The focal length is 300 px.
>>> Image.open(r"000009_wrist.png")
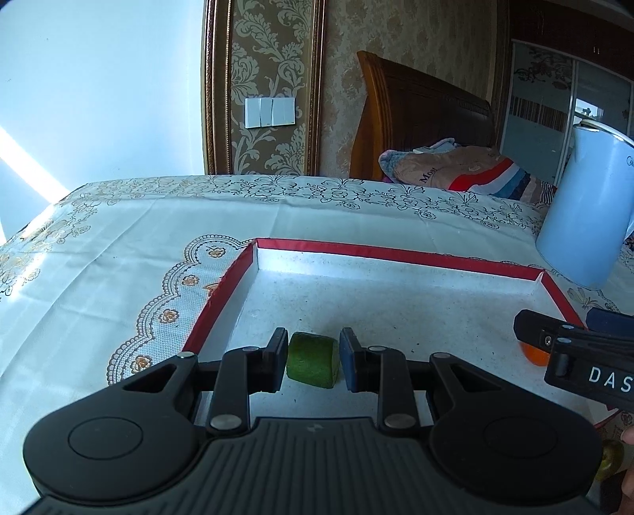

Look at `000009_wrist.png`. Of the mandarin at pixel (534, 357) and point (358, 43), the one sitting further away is point (358, 43).
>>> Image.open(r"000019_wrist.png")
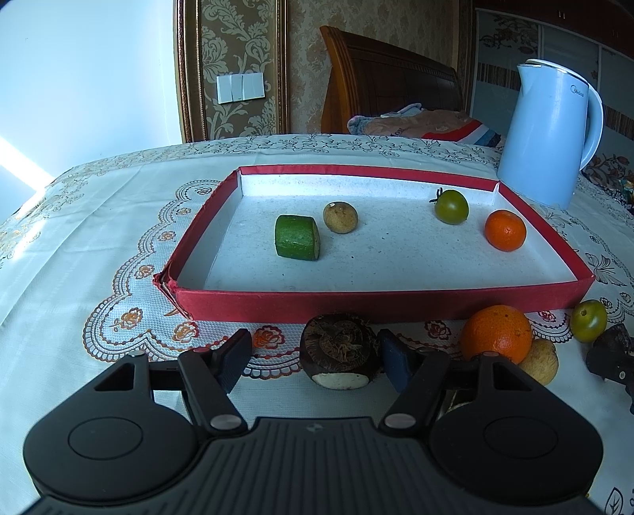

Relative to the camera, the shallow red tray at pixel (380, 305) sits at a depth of 160 mm.
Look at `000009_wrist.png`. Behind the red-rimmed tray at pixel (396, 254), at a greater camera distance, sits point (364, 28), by 626 mm.
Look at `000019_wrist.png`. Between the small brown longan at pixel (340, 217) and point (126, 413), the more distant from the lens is the small brown longan at pixel (340, 217).
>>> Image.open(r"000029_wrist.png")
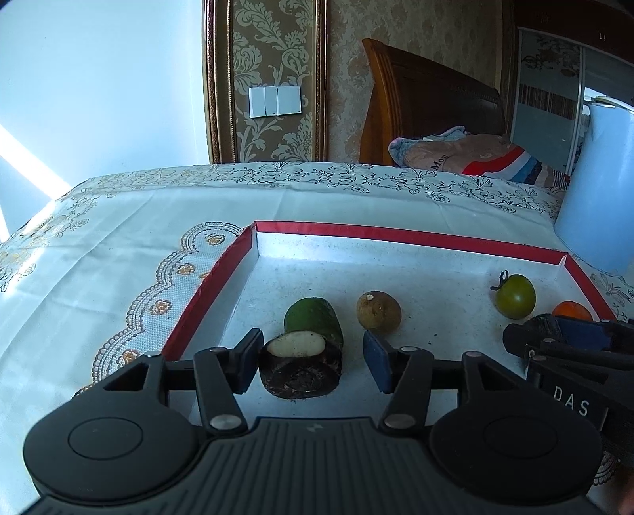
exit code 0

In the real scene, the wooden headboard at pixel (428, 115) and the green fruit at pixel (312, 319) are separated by 1322 mm, point to point.
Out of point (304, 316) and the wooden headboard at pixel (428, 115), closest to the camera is point (304, 316).
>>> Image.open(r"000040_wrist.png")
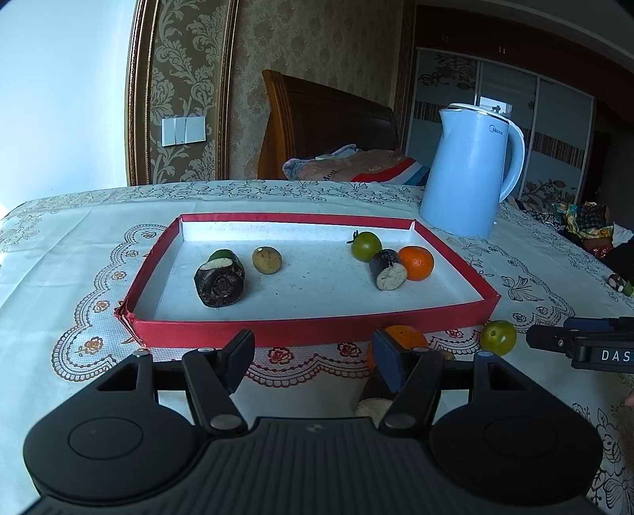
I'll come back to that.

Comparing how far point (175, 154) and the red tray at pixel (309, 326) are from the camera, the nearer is the red tray at pixel (309, 326).
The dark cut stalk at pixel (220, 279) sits 228 mm from the camera.
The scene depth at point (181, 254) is 314 mm.
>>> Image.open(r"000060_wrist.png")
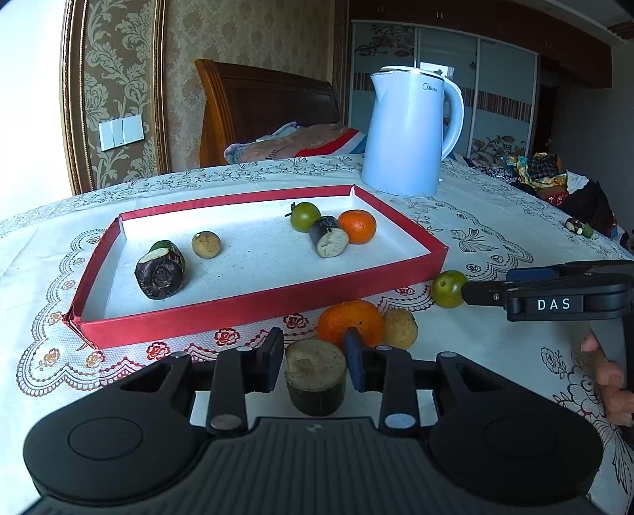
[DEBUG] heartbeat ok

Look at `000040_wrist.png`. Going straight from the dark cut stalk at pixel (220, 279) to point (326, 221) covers 183 mm.
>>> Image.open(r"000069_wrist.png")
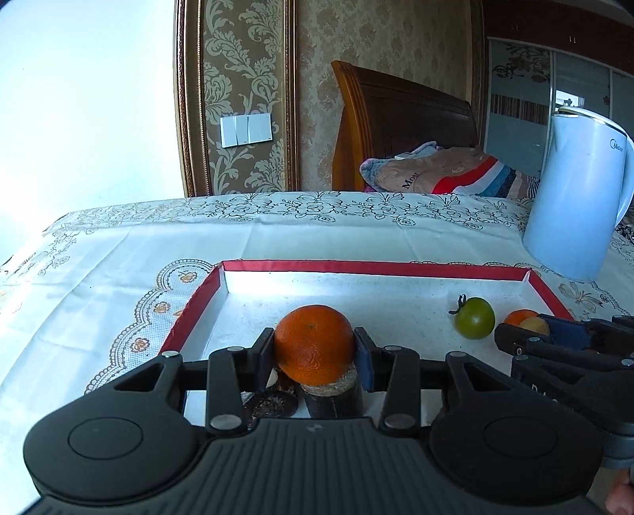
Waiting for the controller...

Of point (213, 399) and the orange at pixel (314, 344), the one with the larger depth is the orange at pixel (314, 344).
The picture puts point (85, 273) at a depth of 296 mm.
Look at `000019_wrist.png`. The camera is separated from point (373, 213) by 290 mm.
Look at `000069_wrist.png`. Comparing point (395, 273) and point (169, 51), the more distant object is point (169, 51).
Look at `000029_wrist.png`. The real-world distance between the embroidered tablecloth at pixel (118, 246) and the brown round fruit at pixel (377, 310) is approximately 279 mm.
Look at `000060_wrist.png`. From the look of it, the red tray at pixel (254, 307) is 203 mm from the camera.
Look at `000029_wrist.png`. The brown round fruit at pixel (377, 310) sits 180 mm from the camera.
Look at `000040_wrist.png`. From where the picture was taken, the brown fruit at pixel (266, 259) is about 287 mm away.
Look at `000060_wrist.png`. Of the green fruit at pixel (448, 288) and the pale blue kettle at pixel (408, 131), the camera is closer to the green fruit.
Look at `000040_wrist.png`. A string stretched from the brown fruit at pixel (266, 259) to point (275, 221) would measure 86 mm.
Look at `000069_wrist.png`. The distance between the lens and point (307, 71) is 913 mm.
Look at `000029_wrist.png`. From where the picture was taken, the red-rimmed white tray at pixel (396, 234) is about 241 mm away.
